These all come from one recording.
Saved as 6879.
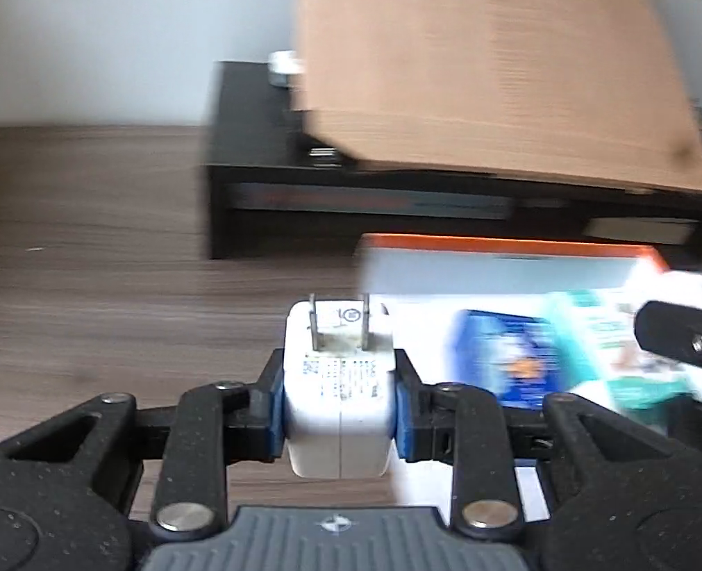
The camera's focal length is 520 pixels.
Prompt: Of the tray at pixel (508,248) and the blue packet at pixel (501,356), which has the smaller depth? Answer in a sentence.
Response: The blue packet is nearer.

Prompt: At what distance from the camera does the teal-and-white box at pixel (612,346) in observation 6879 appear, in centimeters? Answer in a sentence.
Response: I'd say 29.2 cm.

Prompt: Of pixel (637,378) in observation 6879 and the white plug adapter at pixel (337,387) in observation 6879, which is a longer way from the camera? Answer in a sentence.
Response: Pixel (637,378) in observation 6879 is the more distant one.

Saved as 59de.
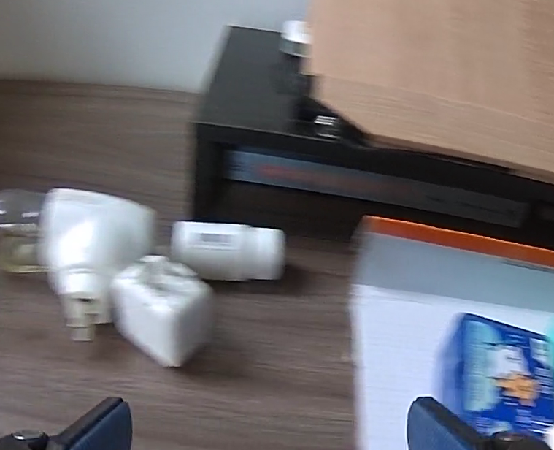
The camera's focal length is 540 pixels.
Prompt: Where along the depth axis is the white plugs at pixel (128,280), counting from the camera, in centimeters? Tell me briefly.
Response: Close to 24.4 cm.

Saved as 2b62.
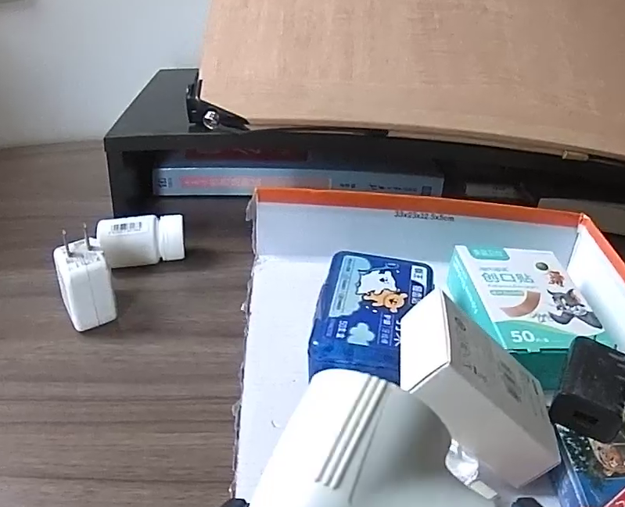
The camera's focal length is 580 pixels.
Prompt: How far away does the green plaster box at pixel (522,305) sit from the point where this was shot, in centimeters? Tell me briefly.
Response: Around 29.9 cm.

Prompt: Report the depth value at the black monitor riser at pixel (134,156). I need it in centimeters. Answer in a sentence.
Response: I'd estimate 39.8 cm.

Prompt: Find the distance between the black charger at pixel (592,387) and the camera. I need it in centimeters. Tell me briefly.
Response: Roughly 23.4 cm from the viewpoint.

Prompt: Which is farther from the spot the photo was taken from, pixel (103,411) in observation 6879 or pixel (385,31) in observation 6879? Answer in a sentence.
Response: Pixel (385,31) in observation 6879 is deeper.

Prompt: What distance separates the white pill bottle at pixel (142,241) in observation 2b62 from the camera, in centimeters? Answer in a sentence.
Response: I'd estimate 35.6 cm.

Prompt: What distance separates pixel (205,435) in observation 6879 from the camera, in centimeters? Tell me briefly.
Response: 8.4 cm.

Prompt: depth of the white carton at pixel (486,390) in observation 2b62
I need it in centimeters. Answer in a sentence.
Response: The depth is 20.9 cm.

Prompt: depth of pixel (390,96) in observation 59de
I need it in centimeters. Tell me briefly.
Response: 29.5 cm.

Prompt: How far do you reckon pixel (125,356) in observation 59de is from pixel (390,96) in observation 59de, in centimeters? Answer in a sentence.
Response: I get 19.8 cm.

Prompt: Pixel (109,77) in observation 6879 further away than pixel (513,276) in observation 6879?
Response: yes

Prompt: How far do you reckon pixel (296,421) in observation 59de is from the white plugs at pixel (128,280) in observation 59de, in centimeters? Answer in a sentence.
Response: That's roughly 10.2 cm.

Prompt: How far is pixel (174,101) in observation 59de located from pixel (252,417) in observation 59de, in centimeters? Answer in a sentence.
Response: My estimate is 32.1 cm.

